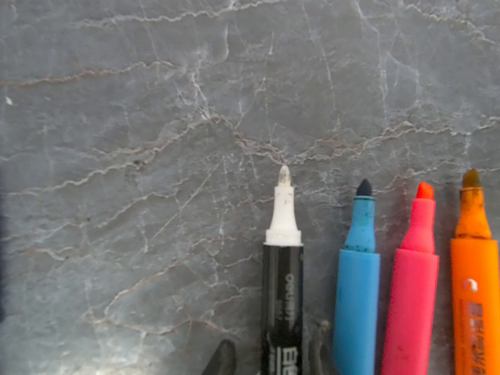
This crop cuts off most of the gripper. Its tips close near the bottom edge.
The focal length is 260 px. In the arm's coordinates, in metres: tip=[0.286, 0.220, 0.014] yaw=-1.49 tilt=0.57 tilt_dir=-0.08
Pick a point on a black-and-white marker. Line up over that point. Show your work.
Black-and-white marker: pixel (283, 296)
Spot straight below the gripper: (268, 358)
Error right in the image ~ 0.004 m
Error up in the image ~ 0.022 m
Image right, in the arm's axes = (cos(yaw), sin(yaw)) = (cos(-1.49), sin(-1.49)) = (0.081, -0.997)
Image up, in the arm's axes = (-sin(yaw), cos(yaw)) = (0.997, 0.081)
Move = error right * image right + error up * image up = 0.004 * (0.081, -0.997) + 0.022 * (0.997, 0.081) = (0.022, -0.002) m
Goal = tip + move = (0.286, 0.220) + (0.022, -0.002) = (0.308, 0.218) m
Length of the move = sqrt(0.022**2 + (-0.002)**2) = 0.022 m
Lined up before moving (within 0.02 m)? 0.022 >= 0.02, so no
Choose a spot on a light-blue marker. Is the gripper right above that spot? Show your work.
Light-blue marker: pixel (358, 296)
Spot straight below the gripper: (268, 358)
Error right in the image ~ 0.030 m
Error up in the image ~ 0.022 m
Image right, in the arm's axes = (cos(yaw), sin(yaw)) = (cos(-1.49), sin(-1.49)) = (0.081, -0.997)
Image up, in the arm's axes = (-sin(yaw), cos(yaw)) = (0.997, 0.081)
Move = error right * image right + error up * image up = 0.030 * (0.081, -0.997) + 0.022 * (0.997, 0.081) = (0.024, -0.028) m
Goal = tip + move = (0.286, 0.220) + (0.024, -0.028) = (0.310, 0.192) m
Length of the move = sqrt(0.024**2 + (-0.028)**2) = 0.037 m
Lined up (within 0.02 m)? 0.037 >= 0.02, so no
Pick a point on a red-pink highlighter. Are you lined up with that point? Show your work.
Red-pink highlighter: pixel (413, 304)
Spot straight below the gripper: (268, 358)
Error right in the image ~ 0.051 m
Error up in the image ~ 0.019 m
Image right, in the arm's axes = (cos(yaw), sin(yaw)) = (cos(-1.49), sin(-1.49)) = (0.081, -0.997)
Image up, in the arm's axes = (-sin(yaw), cos(yaw)) = (0.997, 0.081)
Move = error right * image right + error up * image up = 0.051 * (0.081, -0.997) + 0.019 * (0.997, 0.081) = (0.023, -0.049) m
Goal = tip + move = (0.286, 0.220) + (0.023, -0.049) = (0.309, 0.171) m
Length of the move = sqrt(0.023**2 + (-0.049)**2) = 0.054 m
Lined up (within 0.02 m)? 0.054 >= 0.02, so no
